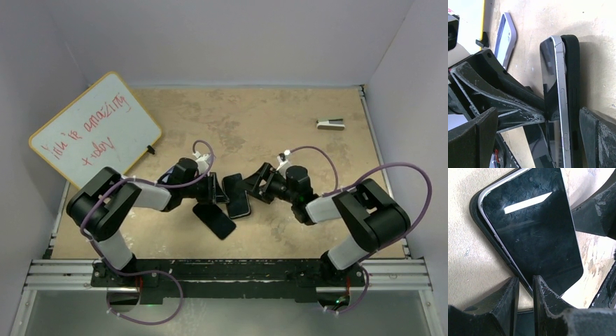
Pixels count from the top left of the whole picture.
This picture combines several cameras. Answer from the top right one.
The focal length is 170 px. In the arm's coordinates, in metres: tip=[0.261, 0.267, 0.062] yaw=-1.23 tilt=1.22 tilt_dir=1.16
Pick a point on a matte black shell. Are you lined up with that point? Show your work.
Matte black shell: pixel (574, 76)
Going straight down, the gripper lands at: (581, 104)
Gap right in the picture ≈ 0.011 m, ignoring height (the point only appears left of the landing spot because of the viewpoint)
Gap up in the picture ≈ 0.030 m
Picture right, in the arm's axes = (cos(yaw), sin(yaw)) = (cos(-1.23), sin(-1.23)) = (0.334, -0.942)
Picture up, in the arm's axes = (-sin(yaw), cos(yaw)) = (0.942, 0.334)
Move = gap right · picture right + gap up · picture up = 0.011 · (0.334, -0.942) + 0.030 · (0.942, 0.334) = (0.032, 0.000) m
Target = tip + move = (0.261, 0.267) + (0.032, 0.000) = (0.293, 0.267) m
Length of the move = √(0.032² + 0.000²) = 0.032 m
Lined up (within 0.02 m)? 0.032 ≥ 0.02, so no
